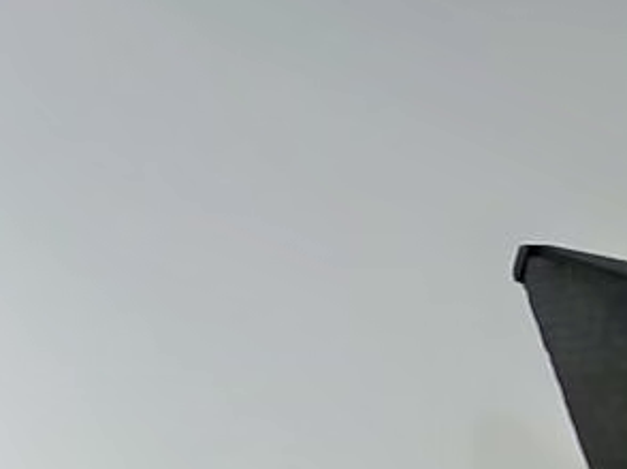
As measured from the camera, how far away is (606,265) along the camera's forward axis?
0.09m

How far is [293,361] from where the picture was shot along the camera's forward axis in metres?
0.22

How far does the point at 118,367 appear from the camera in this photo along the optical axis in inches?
9.21

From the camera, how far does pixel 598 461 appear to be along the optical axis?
0.292ft

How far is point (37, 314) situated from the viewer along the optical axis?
260mm

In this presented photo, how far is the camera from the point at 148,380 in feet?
0.75

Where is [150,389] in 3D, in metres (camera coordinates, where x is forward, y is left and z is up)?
(0.225, 0.058, -0.055)

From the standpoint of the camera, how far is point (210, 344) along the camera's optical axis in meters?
0.23

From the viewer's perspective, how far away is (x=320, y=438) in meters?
0.20

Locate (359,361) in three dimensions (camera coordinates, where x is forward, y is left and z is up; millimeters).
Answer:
(212, -14, -40)

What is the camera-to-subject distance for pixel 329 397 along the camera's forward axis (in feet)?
0.68

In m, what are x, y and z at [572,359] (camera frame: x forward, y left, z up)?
(0.095, -0.035, -0.017)
